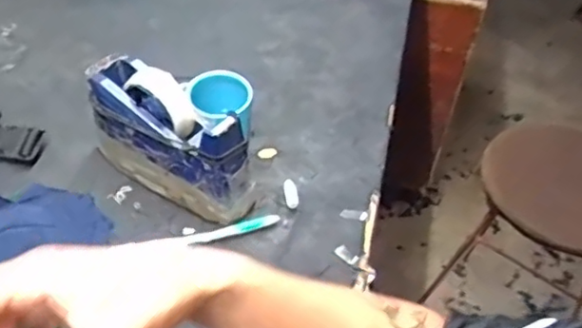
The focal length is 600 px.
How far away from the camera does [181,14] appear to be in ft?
3.13

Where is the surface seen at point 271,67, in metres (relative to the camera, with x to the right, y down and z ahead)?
(-0.028, -0.139, 0.857)

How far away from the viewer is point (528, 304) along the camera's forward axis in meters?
1.58

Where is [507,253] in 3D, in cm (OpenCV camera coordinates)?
(58.2, 24.1, 161.7)

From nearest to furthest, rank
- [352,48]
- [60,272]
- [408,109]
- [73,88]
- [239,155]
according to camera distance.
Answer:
1. [60,272]
2. [239,155]
3. [73,88]
4. [352,48]
5. [408,109]

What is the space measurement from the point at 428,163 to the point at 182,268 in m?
1.49

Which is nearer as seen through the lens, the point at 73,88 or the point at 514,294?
the point at 73,88

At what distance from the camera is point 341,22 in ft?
3.03

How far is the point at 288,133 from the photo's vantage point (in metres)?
0.77

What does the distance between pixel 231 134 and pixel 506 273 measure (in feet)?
4.04

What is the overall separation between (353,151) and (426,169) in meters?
1.05

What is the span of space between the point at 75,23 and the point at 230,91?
1.194 ft

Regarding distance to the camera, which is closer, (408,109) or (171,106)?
(171,106)

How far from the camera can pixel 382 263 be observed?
5.432 ft

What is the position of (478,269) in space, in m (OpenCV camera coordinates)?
(0.506, 0.285, 1.619)

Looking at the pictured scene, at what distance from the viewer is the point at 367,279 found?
0.62 metres

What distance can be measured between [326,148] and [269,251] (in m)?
0.17

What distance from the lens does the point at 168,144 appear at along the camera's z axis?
0.62 metres

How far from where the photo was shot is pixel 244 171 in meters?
0.64

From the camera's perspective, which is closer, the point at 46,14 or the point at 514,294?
the point at 46,14

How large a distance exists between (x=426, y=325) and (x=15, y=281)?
0.25 metres

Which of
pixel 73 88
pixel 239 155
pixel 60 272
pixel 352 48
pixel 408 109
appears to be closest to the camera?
pixel 60 272

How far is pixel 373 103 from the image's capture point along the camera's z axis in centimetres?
81.7
